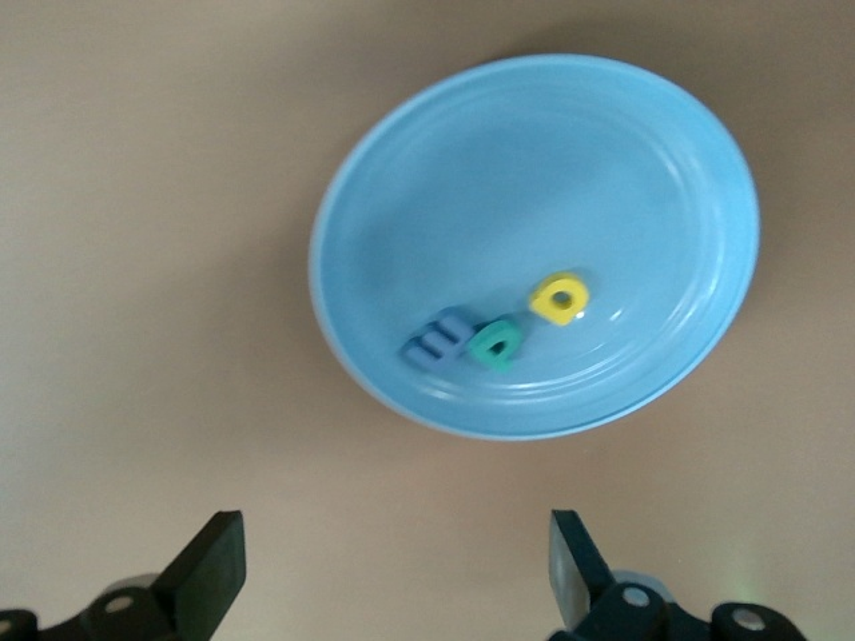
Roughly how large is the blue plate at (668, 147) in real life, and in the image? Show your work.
Physical size ~ 19.1 cm
Opposite edges: (310, 247), (758, 247)
Size in pixels = 758 - 310 = 448 px
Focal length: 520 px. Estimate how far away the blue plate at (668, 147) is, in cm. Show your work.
Distance = focal length * physical size / size in pixels = 520 * 19.1 / 448 = 22.2 cm
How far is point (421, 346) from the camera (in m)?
0.273
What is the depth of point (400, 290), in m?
0.257
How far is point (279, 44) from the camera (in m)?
0.202
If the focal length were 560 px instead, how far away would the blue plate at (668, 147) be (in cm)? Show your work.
Distance = focal length * physical size / size in pixels = 560 * 19.1 / 448 = 23.9 cm
